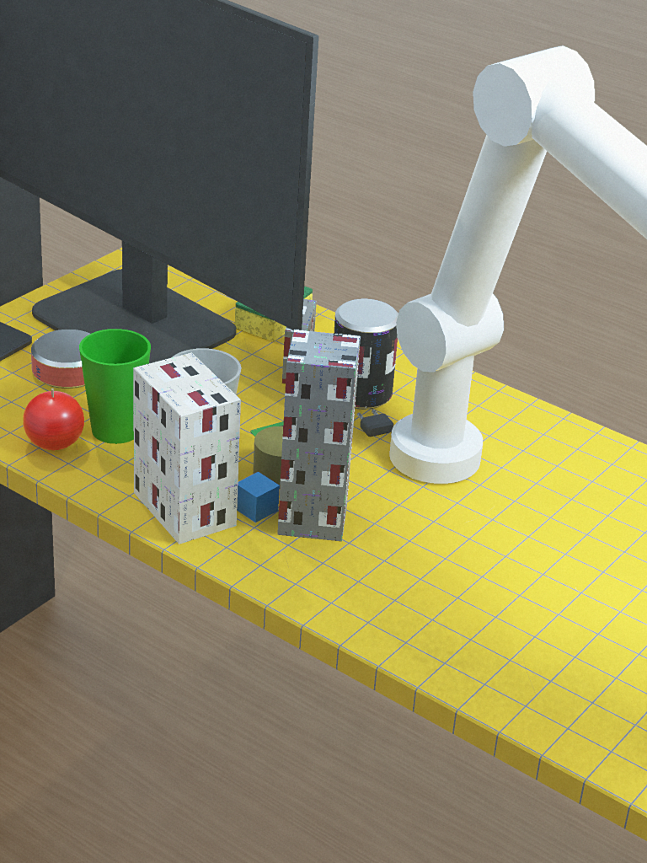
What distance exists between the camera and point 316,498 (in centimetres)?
170.8

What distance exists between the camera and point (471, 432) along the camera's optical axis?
185.8 cm

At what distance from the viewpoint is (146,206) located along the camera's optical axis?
1970 mm

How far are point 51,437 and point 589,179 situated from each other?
0.666 metres

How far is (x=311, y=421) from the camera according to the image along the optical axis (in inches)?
65.26

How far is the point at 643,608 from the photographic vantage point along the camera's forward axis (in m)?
1.672

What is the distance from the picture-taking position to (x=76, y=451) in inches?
72.63

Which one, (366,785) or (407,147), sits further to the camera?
(407,147)

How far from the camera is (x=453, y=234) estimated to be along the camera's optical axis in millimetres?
1688

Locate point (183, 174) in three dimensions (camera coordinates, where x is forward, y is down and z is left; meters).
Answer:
(1.902, -0.291, 0.159)

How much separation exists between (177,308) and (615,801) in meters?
0.914

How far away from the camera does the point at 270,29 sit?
1719 mm

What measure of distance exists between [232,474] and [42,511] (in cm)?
107.1

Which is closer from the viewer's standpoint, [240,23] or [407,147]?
[240,23]

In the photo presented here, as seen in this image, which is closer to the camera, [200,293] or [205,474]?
[205,474]

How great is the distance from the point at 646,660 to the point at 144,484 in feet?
1.783

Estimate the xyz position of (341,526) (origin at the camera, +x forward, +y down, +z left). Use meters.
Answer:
(1.724, 0.097, -0.019)

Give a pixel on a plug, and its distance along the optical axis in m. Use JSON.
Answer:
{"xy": [376, 424], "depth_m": 1.896}
